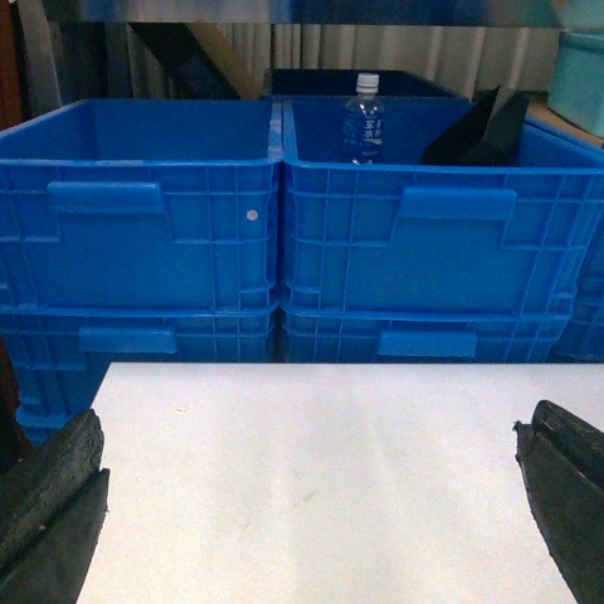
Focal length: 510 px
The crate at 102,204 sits 0.410 m from the gripper's fingertips.
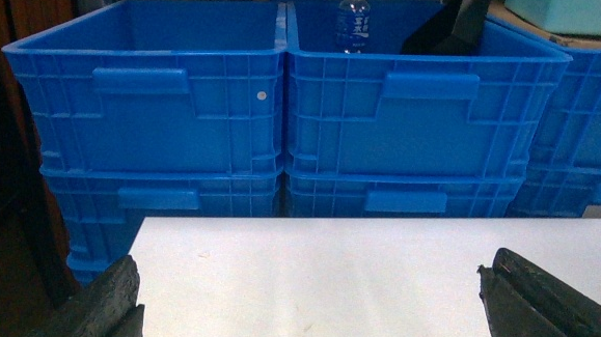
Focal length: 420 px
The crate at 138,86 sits 0.409 m from the gripper's fingertips.
